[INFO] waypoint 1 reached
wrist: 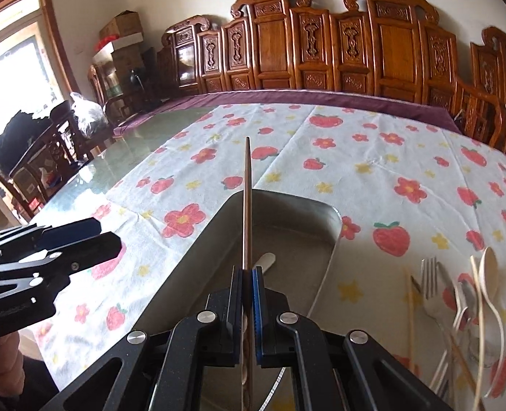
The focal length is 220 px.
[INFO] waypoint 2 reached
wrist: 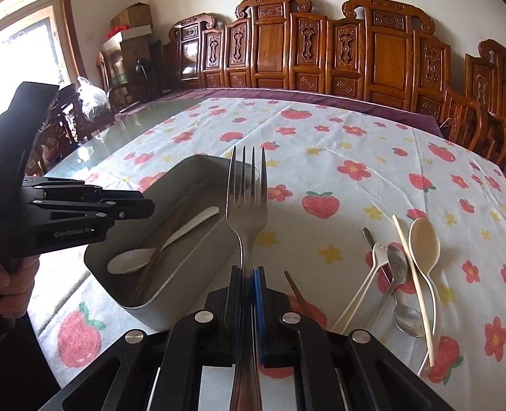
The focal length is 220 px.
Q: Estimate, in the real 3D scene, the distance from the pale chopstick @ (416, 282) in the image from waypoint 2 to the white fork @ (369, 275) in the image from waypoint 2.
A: The distance from the pale chopstick @ (416, 282) in the image from waypoint 2 to the white fork @ (369, 275) in the image from waypoint 2 is 0.054 metres.
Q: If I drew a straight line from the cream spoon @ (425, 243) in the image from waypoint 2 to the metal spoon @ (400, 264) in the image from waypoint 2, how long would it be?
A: A straight line from the cream spoon @ (425, 243) in the image from waypoint 2 to the metal spoon @ (400, 264) in the image from waypoint 2 would be 0.052 metres long.
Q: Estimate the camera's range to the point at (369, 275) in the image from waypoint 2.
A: The range from the camera to the point at (369, 275) in the image from waypoint 2 is 0.186 metres.
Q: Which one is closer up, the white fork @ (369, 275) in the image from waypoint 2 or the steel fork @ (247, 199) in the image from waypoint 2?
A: Out of the white fork @ (369, 275) in the image from waypoint 2 and the steel fork @ (247, 199) in the image from waypoint 2, closest to the camera is the steel fork.
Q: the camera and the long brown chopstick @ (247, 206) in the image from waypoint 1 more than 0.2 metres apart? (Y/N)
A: N.
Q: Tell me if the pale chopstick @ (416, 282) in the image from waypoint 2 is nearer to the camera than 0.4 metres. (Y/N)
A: Y.
